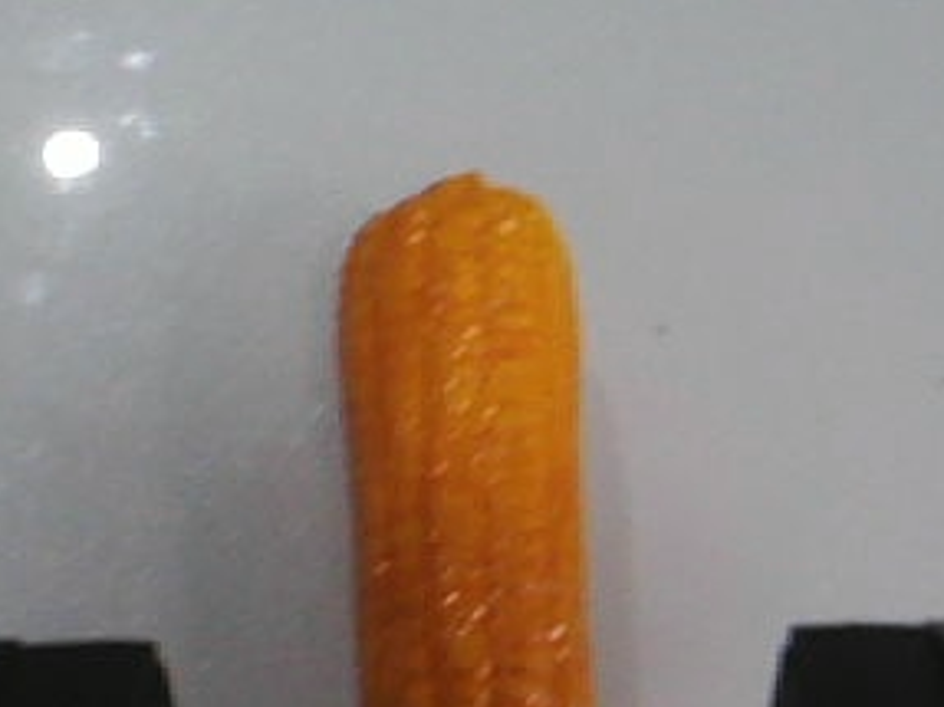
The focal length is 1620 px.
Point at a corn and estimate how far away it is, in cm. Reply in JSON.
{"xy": [458, 320], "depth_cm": 27.9}
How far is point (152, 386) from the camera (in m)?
0.320
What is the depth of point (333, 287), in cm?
32.9
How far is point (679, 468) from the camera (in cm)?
31.3
